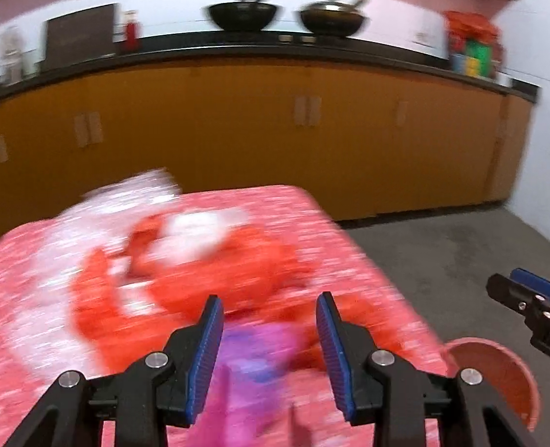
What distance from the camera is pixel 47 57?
0.98 metres

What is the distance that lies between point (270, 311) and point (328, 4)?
1257mm

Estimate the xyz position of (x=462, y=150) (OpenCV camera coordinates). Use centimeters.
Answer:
(93.1, -36.1, 125.5)

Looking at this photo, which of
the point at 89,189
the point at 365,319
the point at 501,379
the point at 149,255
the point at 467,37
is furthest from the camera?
the point at 467,37

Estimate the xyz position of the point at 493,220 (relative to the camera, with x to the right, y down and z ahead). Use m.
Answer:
(1.302, -0.022, 1.456)

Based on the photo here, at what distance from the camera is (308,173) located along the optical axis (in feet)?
3.72

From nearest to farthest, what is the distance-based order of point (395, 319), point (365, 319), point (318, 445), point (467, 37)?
1. point (318, 445)
2. point (365, 319)
3. point (395, 319)
4. point (467, 37)

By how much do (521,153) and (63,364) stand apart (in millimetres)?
2167

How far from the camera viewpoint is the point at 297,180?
1139mm

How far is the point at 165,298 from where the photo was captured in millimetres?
217

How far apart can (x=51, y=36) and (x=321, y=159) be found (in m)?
1.45

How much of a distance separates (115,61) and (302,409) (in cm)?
99.7

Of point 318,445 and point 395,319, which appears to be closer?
point 318,445

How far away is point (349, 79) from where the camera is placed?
3.201 ft

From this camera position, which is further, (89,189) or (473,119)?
(473,119)

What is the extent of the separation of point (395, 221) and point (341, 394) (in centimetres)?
146.1

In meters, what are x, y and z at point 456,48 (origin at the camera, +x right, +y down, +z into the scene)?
(1.138, -1.092, 1.392)

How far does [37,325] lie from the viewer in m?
0.19

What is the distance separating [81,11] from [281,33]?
1037 millimetres

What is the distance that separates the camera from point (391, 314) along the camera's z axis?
27.9 cm

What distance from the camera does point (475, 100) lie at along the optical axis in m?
1.12

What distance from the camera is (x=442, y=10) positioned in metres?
1.37

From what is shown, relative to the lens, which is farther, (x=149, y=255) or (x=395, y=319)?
(x=395, y=319)
